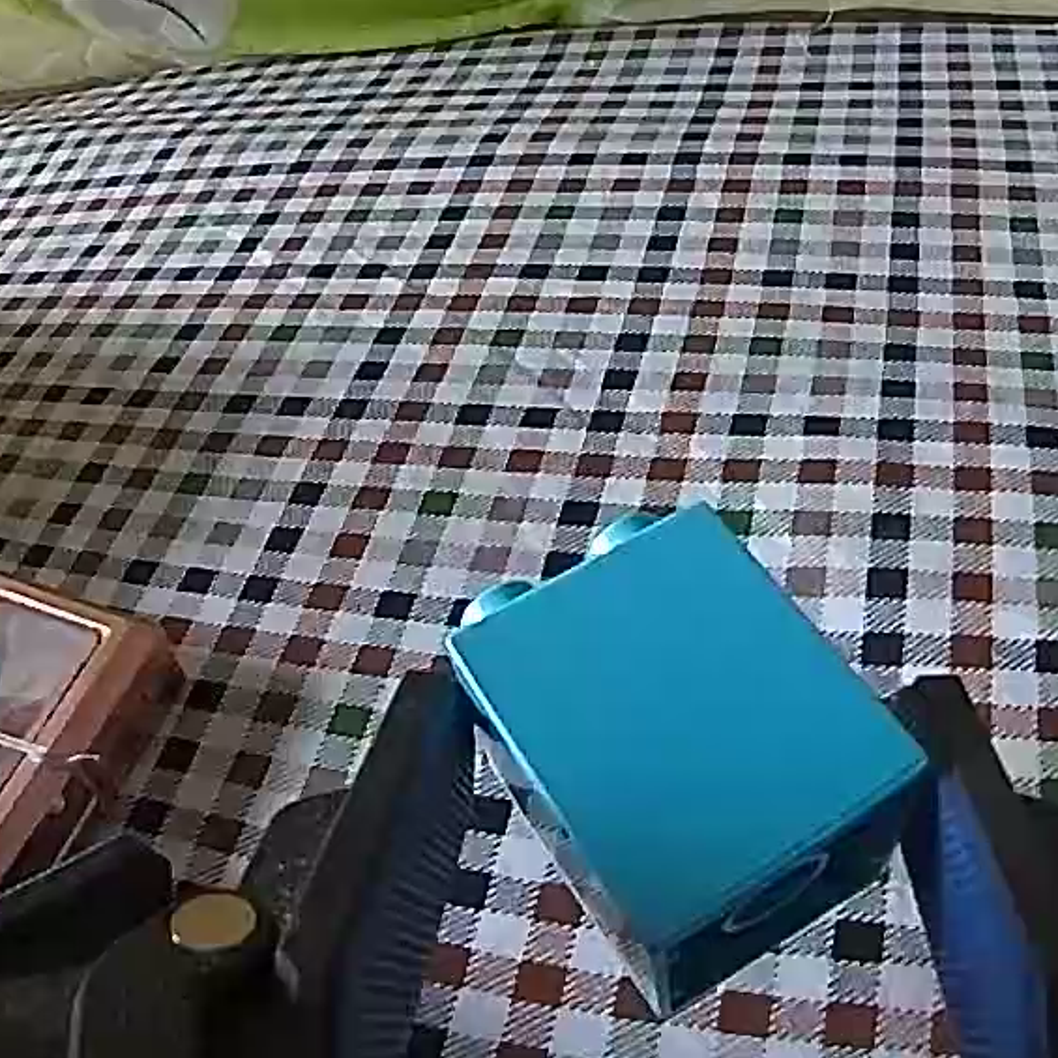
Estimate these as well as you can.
Tell me the width of the small blue bear block at (708, 768) in the real world. 32 millimetres
Depth estimate for the small blue bear block at (708, 768), please. 100 millimetres
